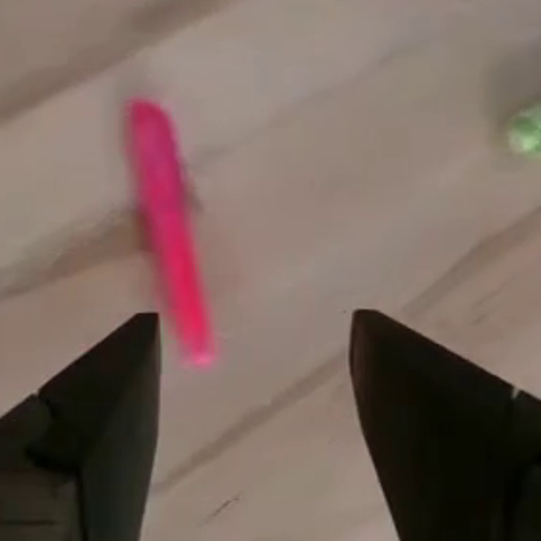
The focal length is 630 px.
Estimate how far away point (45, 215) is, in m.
0.206
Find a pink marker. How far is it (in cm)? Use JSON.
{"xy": [155, 147], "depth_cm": 21.0}
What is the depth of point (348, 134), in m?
0.229
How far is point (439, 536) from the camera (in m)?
0.075
